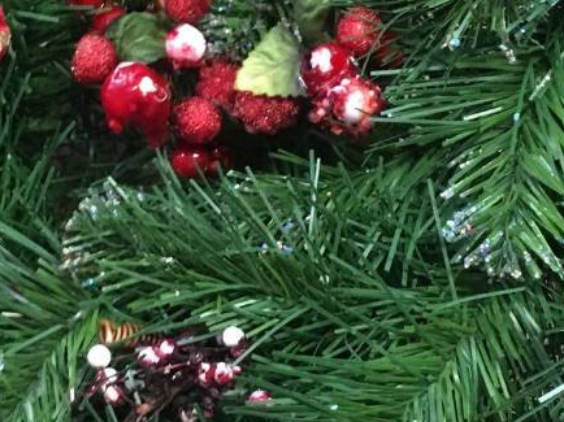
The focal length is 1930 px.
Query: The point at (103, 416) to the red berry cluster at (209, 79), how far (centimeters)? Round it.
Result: about 15 cm
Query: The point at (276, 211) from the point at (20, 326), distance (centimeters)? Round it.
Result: about 12 cm
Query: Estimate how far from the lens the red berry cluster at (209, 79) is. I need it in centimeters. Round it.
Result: about 83 cm
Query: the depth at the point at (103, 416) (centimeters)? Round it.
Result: about 82 cm
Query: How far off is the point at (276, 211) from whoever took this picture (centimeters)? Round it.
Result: about 80 cm
